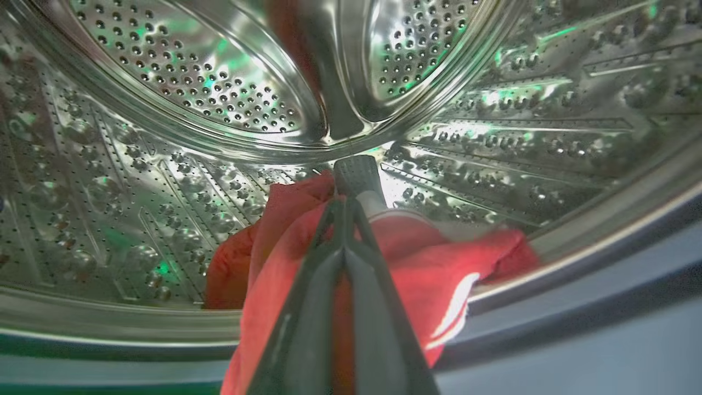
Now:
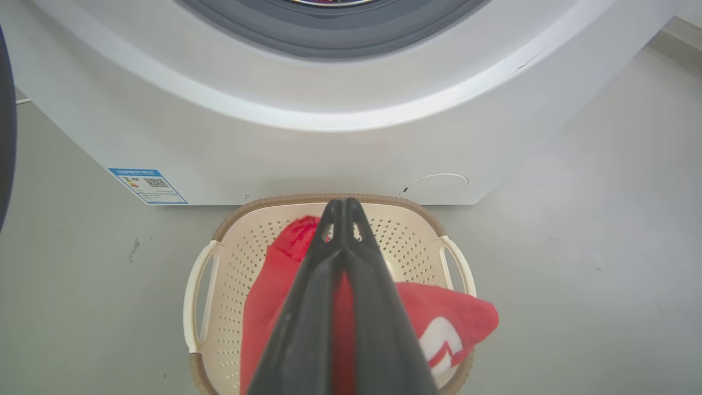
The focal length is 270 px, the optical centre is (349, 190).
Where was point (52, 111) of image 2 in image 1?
out of view
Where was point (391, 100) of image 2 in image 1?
out of view
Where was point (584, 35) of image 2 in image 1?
out of view
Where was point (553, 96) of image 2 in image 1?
out of view
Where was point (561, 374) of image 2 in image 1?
out of view
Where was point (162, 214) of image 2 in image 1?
out of view
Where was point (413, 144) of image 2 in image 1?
out of view
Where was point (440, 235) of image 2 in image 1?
out of view
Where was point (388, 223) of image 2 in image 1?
out of view
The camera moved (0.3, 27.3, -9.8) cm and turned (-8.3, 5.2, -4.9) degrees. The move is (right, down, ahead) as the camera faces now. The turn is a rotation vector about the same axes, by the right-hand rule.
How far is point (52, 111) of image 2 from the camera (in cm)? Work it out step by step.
Same point in image 1: out of view, so can't triangulate
Depth ~ 27.7 cm
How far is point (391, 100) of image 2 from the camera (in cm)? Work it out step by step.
Same point in image 1: out of view, so can't triangulate
Depth ~ 31.4 cm
